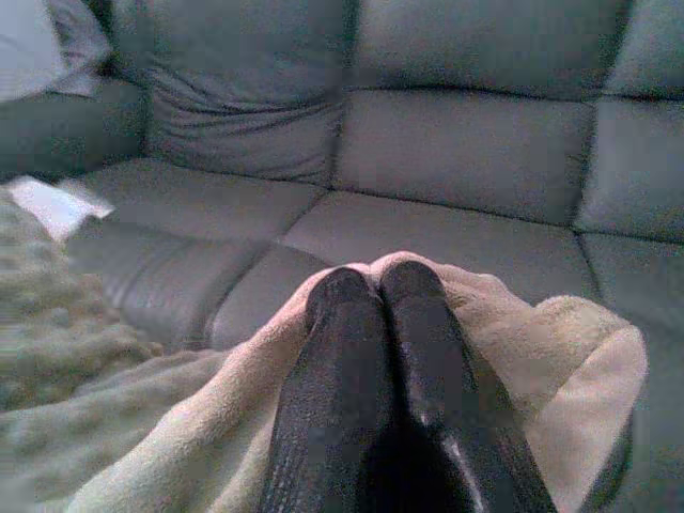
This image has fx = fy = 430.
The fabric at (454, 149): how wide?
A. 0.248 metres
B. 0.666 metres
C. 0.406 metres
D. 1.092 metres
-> A
